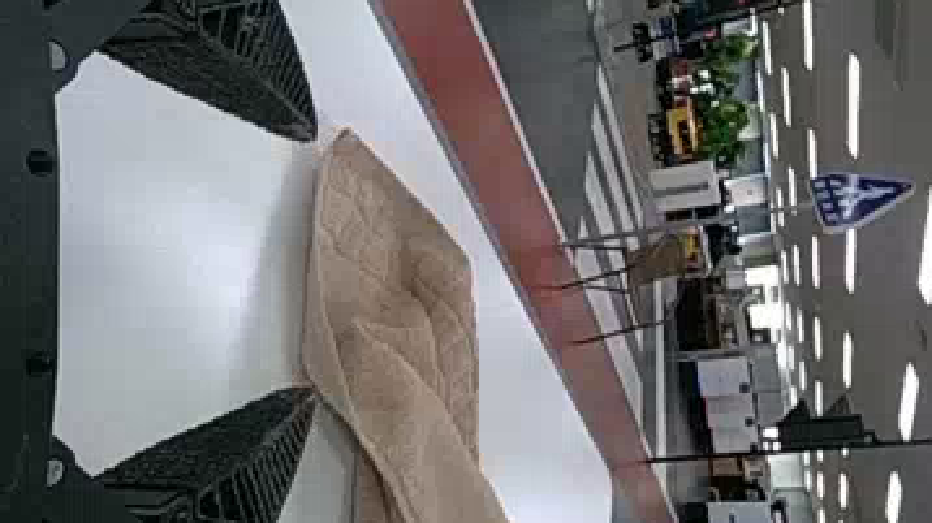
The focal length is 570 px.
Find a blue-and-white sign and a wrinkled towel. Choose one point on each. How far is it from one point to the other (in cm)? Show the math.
Blue-and-white sign: at (855, 199), depth ≈ 302.3 cm
Wrinkled towel: at (391, 329), depth ≈ 33.7 cm
Offset in the image plane ≈ 187.0 cm
Depth offset = 302.3 - 33.7 = 268.6 cm
Total distance = √(offset in the image plane² + depth offset²) = √(187.0² + 268.6²) = 327.3 cm
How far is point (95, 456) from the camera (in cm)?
20.4
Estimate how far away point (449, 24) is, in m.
2.572
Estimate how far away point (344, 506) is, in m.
0.318
